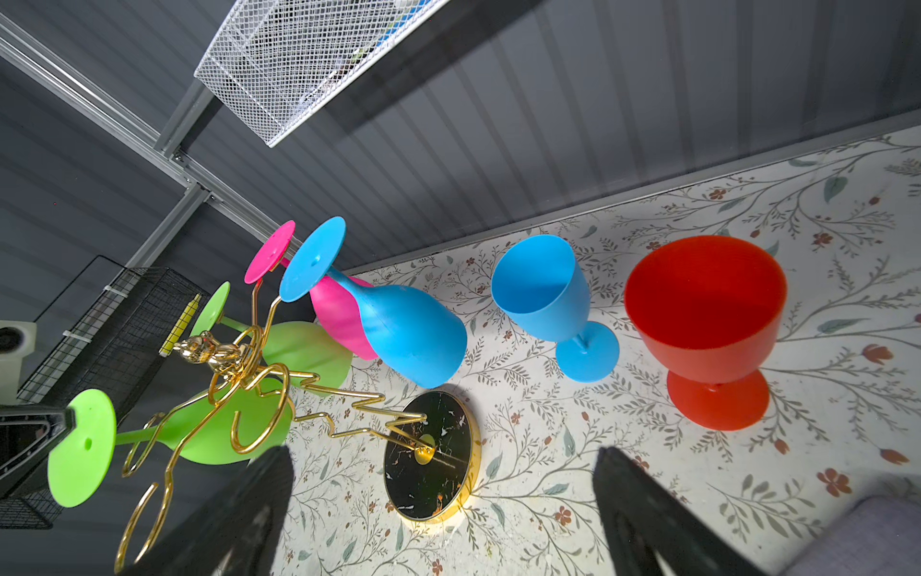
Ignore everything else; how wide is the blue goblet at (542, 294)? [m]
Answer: About 0.066 m across.
